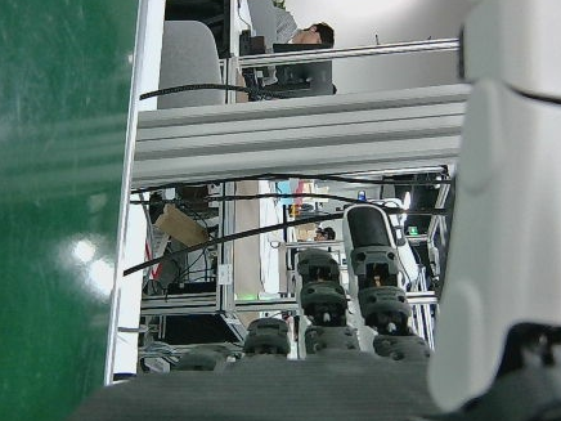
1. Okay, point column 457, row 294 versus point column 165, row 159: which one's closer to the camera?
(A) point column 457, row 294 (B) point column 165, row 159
(A)
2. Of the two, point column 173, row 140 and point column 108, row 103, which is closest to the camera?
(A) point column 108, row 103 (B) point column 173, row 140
(A)
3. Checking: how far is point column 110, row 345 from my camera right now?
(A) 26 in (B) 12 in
(B)
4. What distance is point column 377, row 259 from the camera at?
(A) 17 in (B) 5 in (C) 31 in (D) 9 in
(D)
